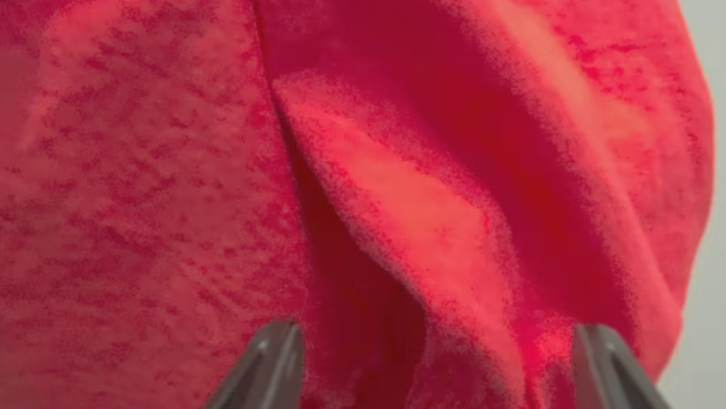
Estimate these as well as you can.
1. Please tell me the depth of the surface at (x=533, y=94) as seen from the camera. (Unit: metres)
0.11 metres
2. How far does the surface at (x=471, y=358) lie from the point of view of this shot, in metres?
0.11 metres
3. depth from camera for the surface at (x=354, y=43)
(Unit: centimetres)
12 centimetres
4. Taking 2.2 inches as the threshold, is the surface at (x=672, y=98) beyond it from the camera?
yes
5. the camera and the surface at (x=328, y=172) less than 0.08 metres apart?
no
